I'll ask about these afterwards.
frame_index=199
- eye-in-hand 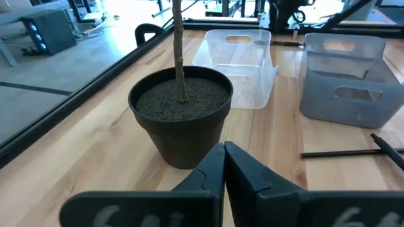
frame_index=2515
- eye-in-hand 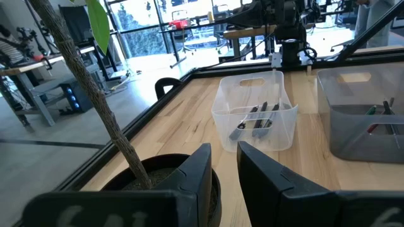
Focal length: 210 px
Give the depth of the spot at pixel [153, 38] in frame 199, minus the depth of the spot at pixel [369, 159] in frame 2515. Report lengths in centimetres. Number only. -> 35.6
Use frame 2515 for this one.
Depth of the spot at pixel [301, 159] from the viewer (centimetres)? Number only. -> 32.9
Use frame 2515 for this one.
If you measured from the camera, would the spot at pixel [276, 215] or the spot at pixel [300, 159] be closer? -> spot at pixel [276, 215]
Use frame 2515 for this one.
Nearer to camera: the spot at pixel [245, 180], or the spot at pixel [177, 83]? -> spot at pixel [245, 180]
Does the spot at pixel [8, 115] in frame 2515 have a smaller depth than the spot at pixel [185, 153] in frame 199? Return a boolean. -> False
